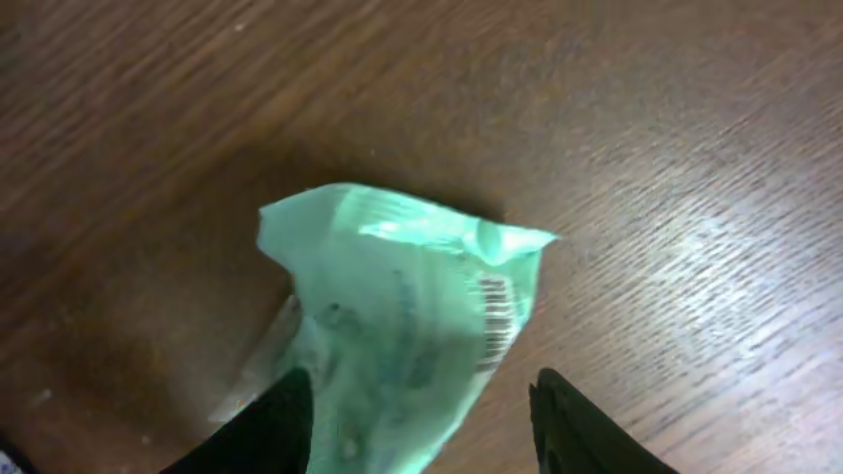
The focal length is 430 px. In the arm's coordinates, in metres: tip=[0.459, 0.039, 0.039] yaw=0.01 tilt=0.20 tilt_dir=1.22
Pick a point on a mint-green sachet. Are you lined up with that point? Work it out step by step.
Mint-green sachet: pixel (414, 271)
Going straight down, the gripper lands at: (410, 337)
Offset right in the image ≈ 0.001 m
Offset up in the image ≈ 0.018 m
Image right, in the arm's axes = (cos(yaw), sin(yaw)) = (cos(0.01), sin(0.01)) = (1.000, 0.010)
Image up, in the arm's axes = (-sin(yaw), cos(yaw)) = (-0.010, 1.000)
Move = offset right × image right + offset up × image up = 0.001 × (1.000, 0.010) + 0.018 × (-0.010, 1.000) = (0.001, 0.018) m
New position = tip + move = (0.459, 0.039) + (0.001, 0.018) = (0.460, 0.057) m
Distance to move = √(0.001² + 0.018²) = 0.018 m
Lined up (within 0.02 m)? 0.018 < 0.02, so yes
